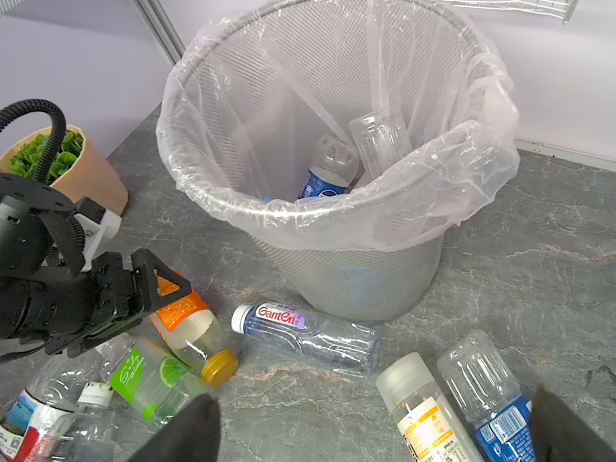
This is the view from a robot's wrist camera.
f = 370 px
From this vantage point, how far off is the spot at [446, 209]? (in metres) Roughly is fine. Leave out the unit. 0.26
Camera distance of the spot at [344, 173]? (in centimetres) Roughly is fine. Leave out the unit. 48
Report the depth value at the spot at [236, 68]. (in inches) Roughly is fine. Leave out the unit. 15
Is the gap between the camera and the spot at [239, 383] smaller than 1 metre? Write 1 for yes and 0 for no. 1
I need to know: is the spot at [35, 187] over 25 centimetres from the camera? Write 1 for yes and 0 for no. 1
